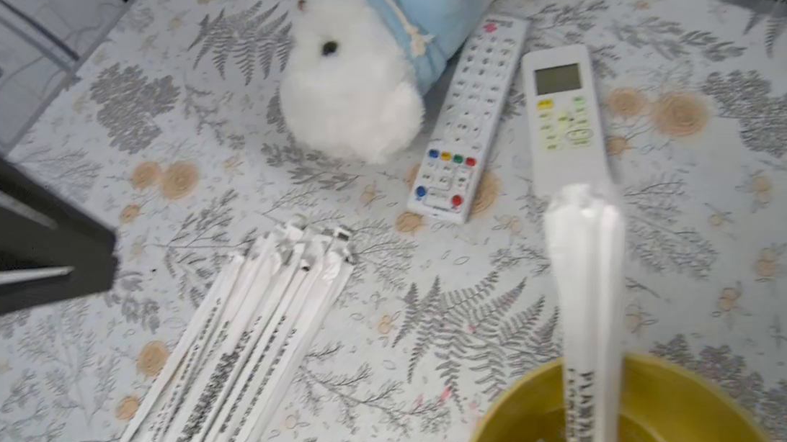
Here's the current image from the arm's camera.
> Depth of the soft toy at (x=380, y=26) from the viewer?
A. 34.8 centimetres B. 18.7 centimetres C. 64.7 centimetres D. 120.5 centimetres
A. 34.8 centimetres
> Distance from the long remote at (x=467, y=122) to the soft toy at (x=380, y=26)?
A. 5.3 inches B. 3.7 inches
B. 3.7 inches
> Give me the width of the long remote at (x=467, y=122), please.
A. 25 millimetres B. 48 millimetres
B. 48 millimetres
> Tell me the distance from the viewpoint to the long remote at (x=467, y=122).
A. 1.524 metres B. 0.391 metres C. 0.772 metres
B. 0.391 metres
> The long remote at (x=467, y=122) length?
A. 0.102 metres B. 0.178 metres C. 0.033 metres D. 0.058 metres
B. 0.178 metres
